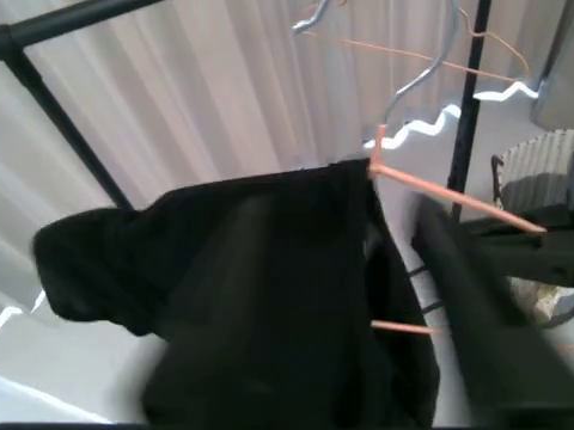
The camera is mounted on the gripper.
**Question:** what depth is pixel (5, 225) at
Measure in m.
**Answer:** Roughly 1.28 m.

**Question:** So how far away from us is pixel (129, 32) in this picture, in m?
**Answer:** Roughly 1.04 m.

**Question:** How far is pixel (163, 180) from me, looking through this camera, in m?
**Answer:** Roughly 1.41 m.

**Question:** Give the depth of pixel (157, 189) relative to the camera. Measure in m.
**Answer:** Roughly 1.42 m.

**Question:** Distance from camera to pixel (129, 94): does it exceed 0.6 m?
**Answer:** Yes.

